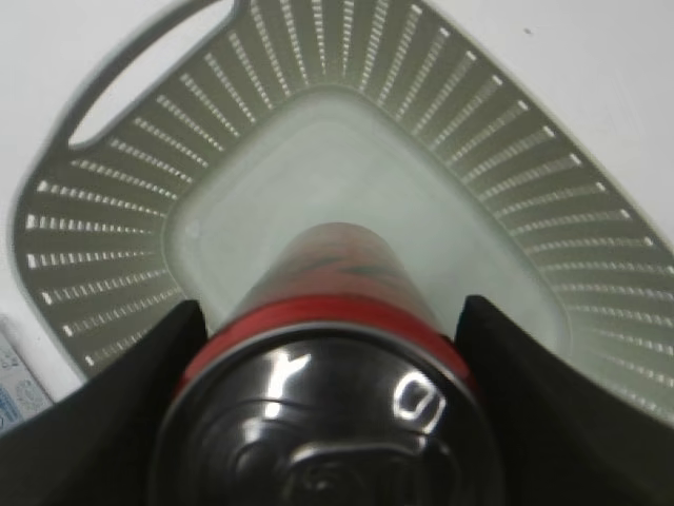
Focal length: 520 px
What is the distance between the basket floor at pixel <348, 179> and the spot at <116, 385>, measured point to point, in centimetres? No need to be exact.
16 cm.
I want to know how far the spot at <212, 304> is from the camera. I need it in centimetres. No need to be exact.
23 cm.
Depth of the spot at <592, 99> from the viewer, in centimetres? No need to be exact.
24 cm.
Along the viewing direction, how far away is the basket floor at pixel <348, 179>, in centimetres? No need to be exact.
23 cm.
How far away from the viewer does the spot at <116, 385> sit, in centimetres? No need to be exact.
8 cm.
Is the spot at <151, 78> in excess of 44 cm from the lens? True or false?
False.
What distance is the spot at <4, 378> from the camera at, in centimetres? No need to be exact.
23 cm.
